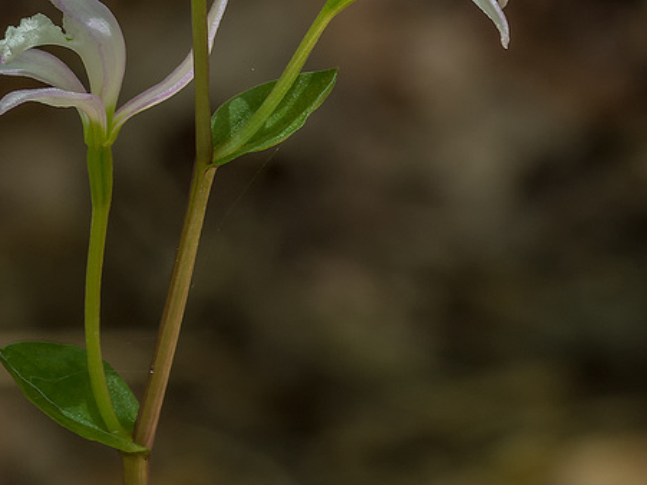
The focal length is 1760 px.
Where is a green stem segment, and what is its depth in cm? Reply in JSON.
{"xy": [96, 276], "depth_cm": 13.8}
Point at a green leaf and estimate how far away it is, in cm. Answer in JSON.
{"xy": [71, 391], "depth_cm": 14.1}
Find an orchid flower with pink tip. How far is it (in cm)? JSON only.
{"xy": [93, 55], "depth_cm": 13.5}
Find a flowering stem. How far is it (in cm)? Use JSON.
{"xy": [190, 218], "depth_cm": 13.3}
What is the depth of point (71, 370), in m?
0.143
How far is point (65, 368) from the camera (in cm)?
14.3
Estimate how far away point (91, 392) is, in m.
0.142
